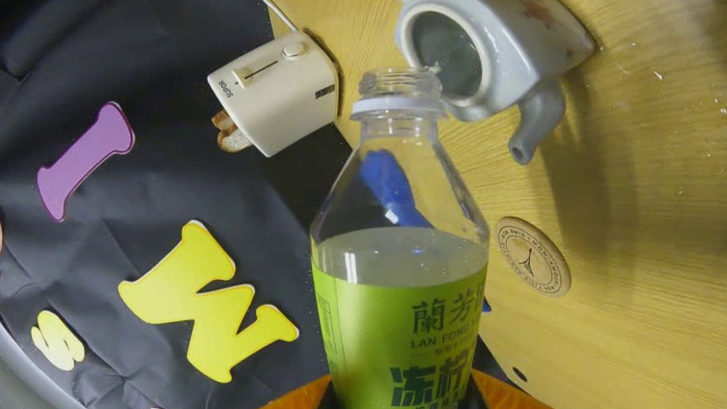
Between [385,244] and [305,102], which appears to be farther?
[305,102]

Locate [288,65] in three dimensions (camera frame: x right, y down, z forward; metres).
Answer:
(-0.094, -0.195, 0.333)

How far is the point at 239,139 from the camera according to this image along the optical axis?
1.447ft

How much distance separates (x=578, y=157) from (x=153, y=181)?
0.635m

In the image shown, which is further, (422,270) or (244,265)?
(244,265)

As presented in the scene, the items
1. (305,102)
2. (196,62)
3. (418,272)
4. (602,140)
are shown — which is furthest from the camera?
(196,62)

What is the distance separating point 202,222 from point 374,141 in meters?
0.523

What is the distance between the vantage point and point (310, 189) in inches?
21.48

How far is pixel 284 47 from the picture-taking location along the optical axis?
1.082 feet

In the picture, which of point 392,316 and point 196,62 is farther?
point 196,62

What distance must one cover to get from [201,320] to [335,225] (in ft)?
1.992

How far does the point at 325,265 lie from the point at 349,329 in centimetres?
2.4

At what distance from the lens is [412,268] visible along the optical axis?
0.079 meters

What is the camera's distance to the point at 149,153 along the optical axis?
1.627ft

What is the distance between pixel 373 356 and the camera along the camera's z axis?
0.084 meters

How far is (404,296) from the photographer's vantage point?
3.10 inches

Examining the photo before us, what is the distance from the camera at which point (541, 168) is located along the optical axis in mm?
177

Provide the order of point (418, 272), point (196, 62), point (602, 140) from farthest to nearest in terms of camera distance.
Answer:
1. point (196, 62)
2. point (602, 140)
3. point (418, 272)

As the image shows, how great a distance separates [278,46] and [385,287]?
37.5 centimetres

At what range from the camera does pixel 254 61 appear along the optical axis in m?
0.325

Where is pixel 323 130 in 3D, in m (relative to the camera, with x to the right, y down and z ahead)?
(-0.074, -0.155, 0.549)

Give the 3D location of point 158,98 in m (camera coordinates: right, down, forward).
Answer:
(-0.423, -0.267, 0.500)

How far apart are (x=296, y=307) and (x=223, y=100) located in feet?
1.428
